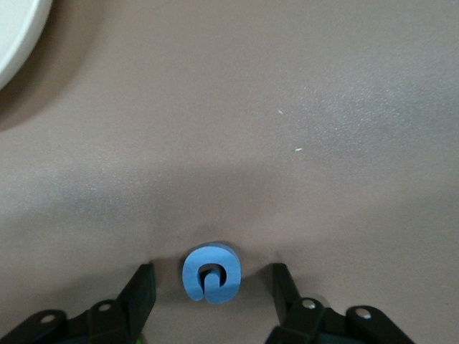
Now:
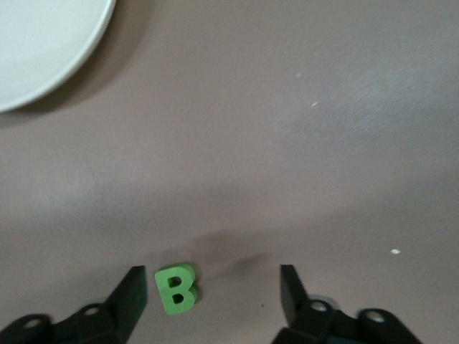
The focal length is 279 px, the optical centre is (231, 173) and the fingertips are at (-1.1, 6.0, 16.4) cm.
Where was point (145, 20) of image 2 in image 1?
[95, 23]
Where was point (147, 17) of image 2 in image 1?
[98, 20]
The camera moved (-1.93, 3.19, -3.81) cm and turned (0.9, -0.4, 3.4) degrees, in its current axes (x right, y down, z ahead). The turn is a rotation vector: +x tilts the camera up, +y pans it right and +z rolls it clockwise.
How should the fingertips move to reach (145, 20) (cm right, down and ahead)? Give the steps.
Same point in image 1: (95, 23)
Lens distortion: small
With the camera's turn undone = (95, 23) rotated by (-0.9, 0.4, -3.4) degrees = (90, 37)
Disparity in x = 90 − 145 = -55 px
Pixels from centre = 90 − 231 = -141 px
Depth = (focal length × move right − pixels from centre × move ahead) / disparity = (279 × (-1.93) − (-141) × (-3.81)) / (-55) = (-538.47 − 537.21) / (-55) = -1075.68 / (-55) = 19.6 cm
Right of the camera ≈ -6.1 cm
Down from the camera ≈ -10.9 cm
Offset = (right, down, depth) − fingertips = (-6.1, -10.9, 19.6) − (-1.1, 6.0, 16.4) = (-5.0, -16.9, 3.2) cm
Between the fingers? no
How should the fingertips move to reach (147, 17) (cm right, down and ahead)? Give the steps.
Same point in image 1: (98, 20)
Lens distortion: small
With the camera's turn undone = (98, 20) rotated by (-0.9, 0.4, -3.4) degrees = (93, 34)
Disparity in x = 93 − 147 = -54 px
Pixels from centre = 93 − 231 = -138 px
Depth = (focal length × move right − pixels from centre × move ahead) / disparity = (279 × (-1.93) − (-138) × (-3.81)) / (-54) = (-538.47 − 525.78) / (-54) = -1064.25 / (-54) = 19.7 cm
Right of the camera ≈ -6.0 cm
Down from the camera ≈ -11.2 cm
Offset = (right, down, depth) − fingertips = (-6.0, -11.2, 19.7) − (-1.1, 6.0, 16.4) = (-4.9, -17.2, 3.3) cm
Between the fingers? no
